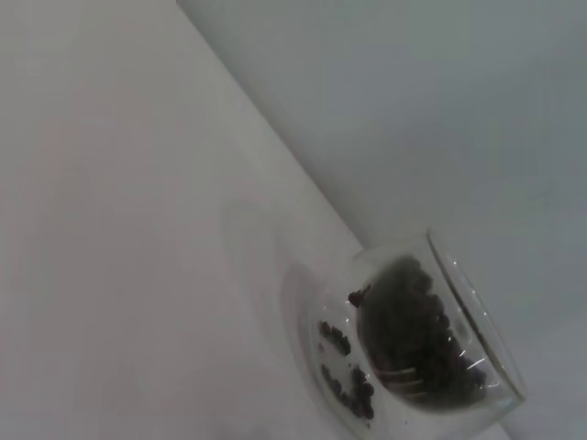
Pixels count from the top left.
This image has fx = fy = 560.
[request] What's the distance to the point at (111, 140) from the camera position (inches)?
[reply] 8 inches
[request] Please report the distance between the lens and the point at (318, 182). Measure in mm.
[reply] 465 millimetres
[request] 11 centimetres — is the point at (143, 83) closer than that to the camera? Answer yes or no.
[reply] No
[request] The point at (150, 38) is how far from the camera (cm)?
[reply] 31 centimetres
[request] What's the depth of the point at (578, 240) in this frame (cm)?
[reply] 48 centimetres
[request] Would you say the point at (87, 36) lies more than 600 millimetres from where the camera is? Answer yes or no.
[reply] No
